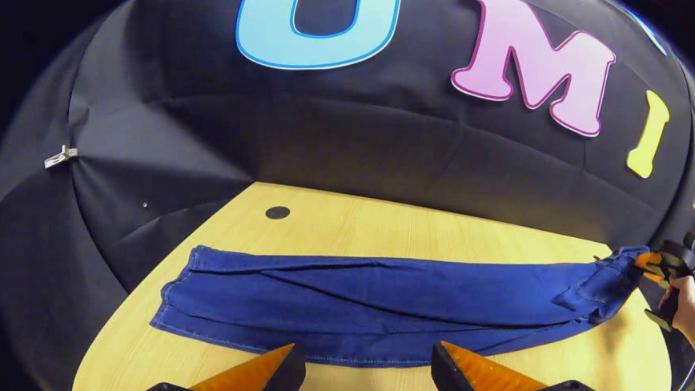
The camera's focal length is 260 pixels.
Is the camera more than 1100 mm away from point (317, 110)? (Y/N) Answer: N.
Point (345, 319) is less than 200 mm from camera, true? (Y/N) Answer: N.
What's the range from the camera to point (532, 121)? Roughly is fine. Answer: 386 mm.
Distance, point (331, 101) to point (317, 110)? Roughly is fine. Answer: 37 mm.
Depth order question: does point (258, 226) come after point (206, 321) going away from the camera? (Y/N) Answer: Y.
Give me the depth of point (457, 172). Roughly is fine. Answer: 519 mm.
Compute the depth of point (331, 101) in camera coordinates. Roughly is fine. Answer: 461 mm.
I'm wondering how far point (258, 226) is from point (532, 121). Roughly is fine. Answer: 607 mm.
